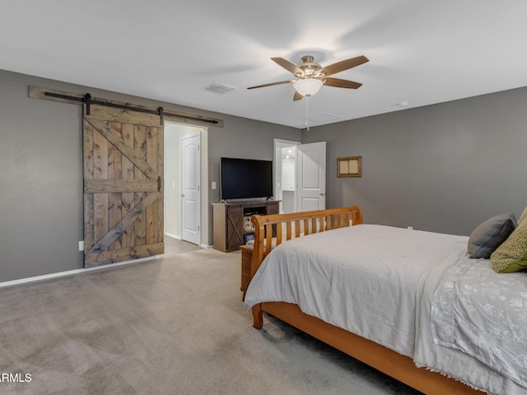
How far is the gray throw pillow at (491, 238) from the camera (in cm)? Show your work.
Edges: (511, 213), (470, 258)
Physical span ≈ 39.3 cm
Span in the image = √((511 − 470)² + (258 − 213)²) = 61 px
Focal length ≈ 280 px
Depth = focal length × physical span / span in the image = 280 × 39.3 / 61 = 180.4 cm
